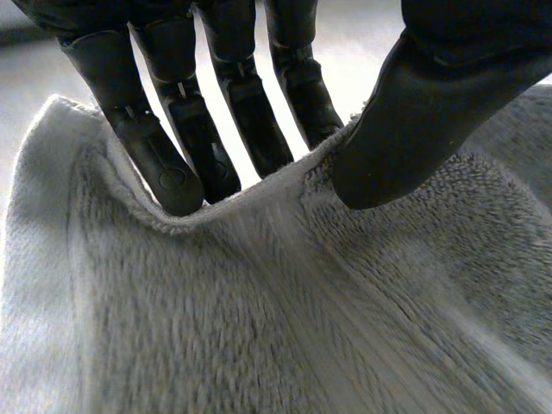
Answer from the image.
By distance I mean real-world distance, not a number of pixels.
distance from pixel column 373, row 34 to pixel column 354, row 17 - 132 mm.
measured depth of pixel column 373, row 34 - 1129 mm.
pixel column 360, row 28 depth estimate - 1159 mm.
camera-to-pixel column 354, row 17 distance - 1201 mm.
